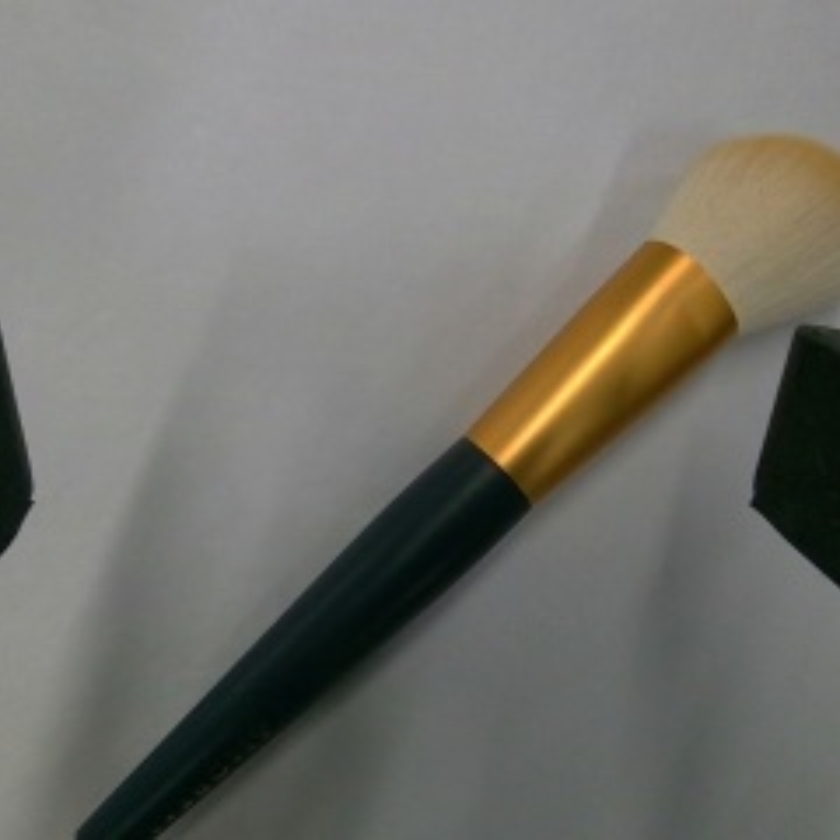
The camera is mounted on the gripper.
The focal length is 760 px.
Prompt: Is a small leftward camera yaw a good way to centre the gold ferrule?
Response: No

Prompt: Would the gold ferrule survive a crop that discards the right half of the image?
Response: No

